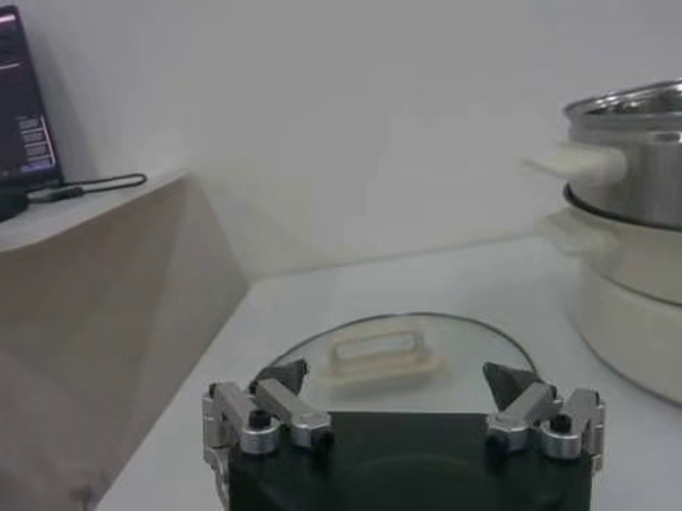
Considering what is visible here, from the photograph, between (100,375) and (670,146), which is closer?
(670,146)

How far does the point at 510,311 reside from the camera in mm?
511

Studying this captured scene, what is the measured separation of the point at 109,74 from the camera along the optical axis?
28.03 inches

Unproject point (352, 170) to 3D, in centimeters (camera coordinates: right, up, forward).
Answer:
(1.9, 13.3, 72.0)

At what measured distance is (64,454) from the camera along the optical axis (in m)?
0.941

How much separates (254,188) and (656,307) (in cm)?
58.2

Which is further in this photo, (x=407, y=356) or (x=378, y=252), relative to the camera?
(x=378, y=252)

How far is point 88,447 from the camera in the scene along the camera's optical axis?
93.0 cm

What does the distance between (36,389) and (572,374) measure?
0.936 metres

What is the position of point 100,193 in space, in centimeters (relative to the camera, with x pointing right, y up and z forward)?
(-27.9, 7.2, 55.9)

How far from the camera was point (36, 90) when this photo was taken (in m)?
0.693

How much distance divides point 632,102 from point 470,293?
27.6 centimetres

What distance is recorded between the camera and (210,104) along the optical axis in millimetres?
711

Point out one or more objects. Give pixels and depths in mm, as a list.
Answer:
- cover (378,354): 397 mm

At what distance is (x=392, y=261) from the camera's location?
73.5cm

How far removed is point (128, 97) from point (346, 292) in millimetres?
443

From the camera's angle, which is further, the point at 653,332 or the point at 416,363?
the point at 416,363

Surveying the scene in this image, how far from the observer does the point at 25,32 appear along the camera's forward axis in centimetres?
70.8
